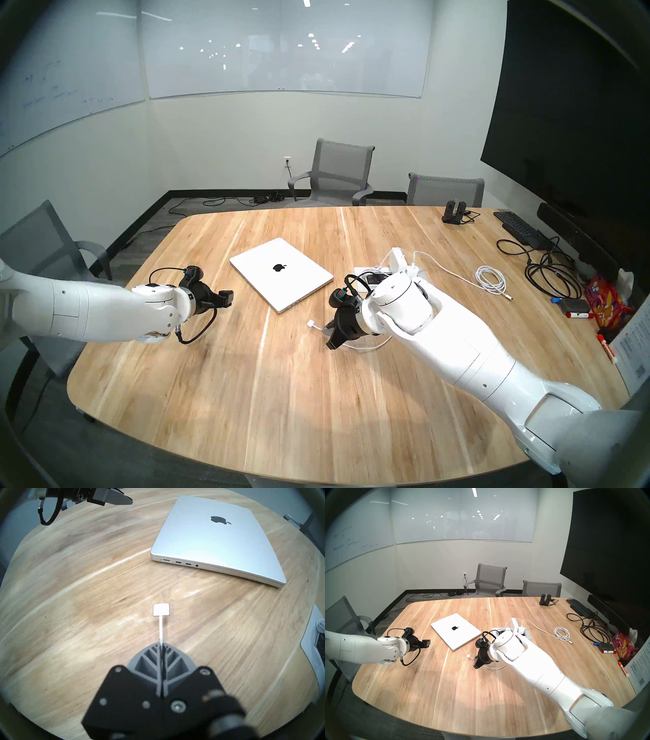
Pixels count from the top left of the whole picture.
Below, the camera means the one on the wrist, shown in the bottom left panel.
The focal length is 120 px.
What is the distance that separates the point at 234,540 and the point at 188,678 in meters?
0.240

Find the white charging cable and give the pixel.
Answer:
(161, 628)

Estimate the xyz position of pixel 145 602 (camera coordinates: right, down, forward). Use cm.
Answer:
(-2.0, -1.1, 16.0)

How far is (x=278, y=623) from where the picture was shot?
14.2cm

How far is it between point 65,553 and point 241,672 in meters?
0.351

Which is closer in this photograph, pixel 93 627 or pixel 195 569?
pixel 93 627

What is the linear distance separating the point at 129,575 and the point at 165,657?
13.5cm

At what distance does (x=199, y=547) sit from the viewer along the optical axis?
188 millimetres

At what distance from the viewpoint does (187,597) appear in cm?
16.3

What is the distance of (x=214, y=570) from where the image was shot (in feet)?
0.581

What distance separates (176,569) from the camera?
18.8cm

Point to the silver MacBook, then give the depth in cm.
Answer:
(220, 539), 19.9 cm

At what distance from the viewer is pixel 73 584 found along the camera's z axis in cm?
17.9

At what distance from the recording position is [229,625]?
0.470 ft

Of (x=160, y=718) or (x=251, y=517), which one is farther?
(x=251, y=517)

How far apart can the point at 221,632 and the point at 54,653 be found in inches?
7.97

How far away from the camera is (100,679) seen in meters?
0.118

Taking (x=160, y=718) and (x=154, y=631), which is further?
(x=154, y=631)

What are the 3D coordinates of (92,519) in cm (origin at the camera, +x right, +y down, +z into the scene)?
(-18.8, -25.3, 29.2)

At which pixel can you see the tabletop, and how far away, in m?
(88, 593), 0.170 m
